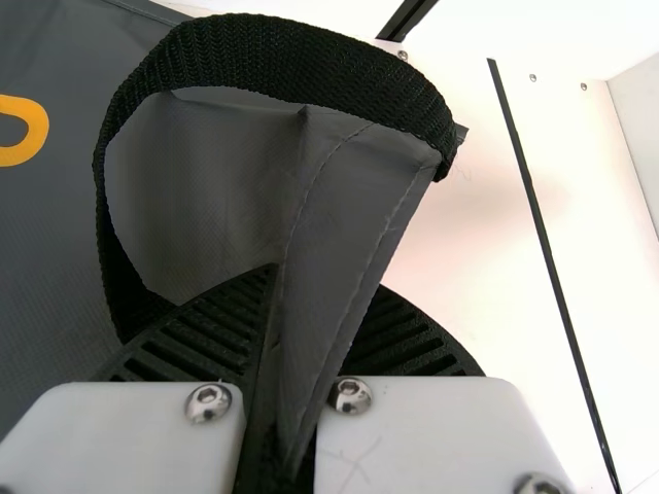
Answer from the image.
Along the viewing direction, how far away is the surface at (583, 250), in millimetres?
around 576 mm
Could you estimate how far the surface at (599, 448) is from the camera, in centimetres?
around 49.3 cm
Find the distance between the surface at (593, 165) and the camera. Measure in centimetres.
around 64.2 cm
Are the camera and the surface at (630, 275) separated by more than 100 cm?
no
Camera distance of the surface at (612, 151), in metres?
around 0.678 m
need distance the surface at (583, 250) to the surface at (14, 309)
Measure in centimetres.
around 65.8 cm
